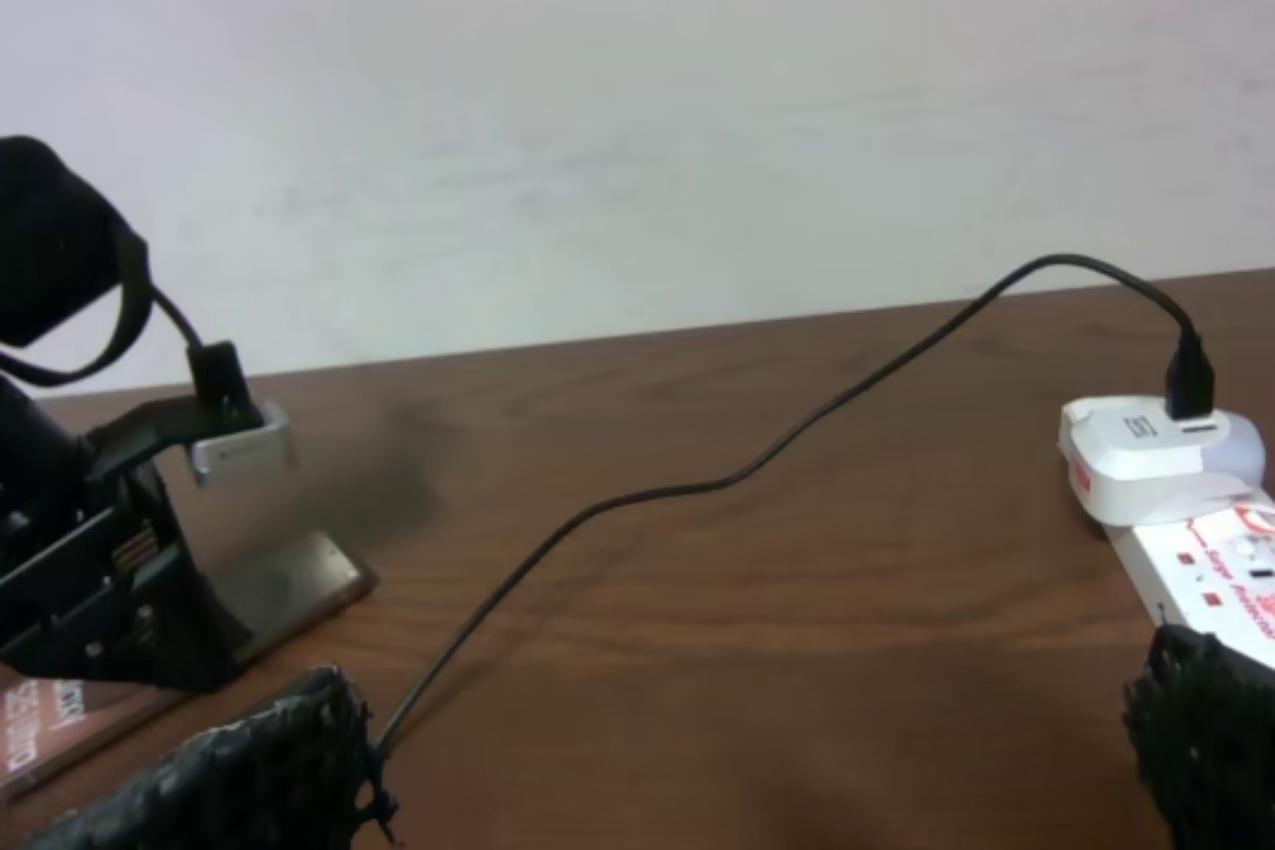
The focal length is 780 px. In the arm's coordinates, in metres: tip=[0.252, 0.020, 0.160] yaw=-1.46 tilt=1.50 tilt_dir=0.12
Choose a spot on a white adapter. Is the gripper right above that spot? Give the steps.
White adapter: pixel (1228, 572)
Where the gripper would land: below the image
Error right in the image ≈ 0.168 m
Error up in the image ≈ 0.161 m
Image right, in the arm's axes = (cos(yaw), sin(yaw)) = (cos(-1.46), sin(-1.46)) = (0.111, -0.994)
Image up, in the arm's axes = (-sin(yaw), cos(yaw)) = (0.994, 0.111)
Move = error right × image right + error up × image up = 0.168 × (0.111, -0.994) + 0.161 × (0.994, 0.111) = (0.179, -0.149) m
Target = tip + move = (0.252, 0.020) + (0.179, -0.149) = (0.431, -0.129) m
Distance to move = √(0.179² + (-0.149)²) = 0.233 m
Lined up (within 0.02 m)? 0.233 ≥ 0.02, so no
